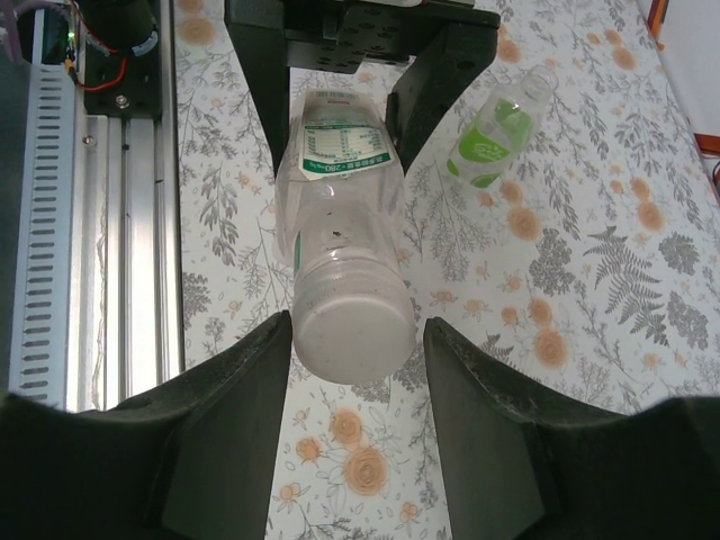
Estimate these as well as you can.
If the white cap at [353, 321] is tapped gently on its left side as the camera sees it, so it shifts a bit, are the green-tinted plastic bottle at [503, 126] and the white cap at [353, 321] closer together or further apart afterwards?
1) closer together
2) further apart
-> 1
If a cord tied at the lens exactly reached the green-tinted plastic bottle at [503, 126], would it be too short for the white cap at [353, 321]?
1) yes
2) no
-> 2
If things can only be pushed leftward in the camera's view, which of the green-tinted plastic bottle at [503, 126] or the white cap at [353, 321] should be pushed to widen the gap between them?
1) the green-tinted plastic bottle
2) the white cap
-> 2
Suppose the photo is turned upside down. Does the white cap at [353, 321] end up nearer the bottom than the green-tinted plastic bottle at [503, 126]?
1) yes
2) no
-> 2
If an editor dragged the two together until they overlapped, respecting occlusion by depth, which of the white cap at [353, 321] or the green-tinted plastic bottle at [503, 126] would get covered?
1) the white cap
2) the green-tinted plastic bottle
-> 2
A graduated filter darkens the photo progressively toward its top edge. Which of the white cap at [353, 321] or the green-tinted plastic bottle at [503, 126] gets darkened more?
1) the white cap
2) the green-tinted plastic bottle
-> 2
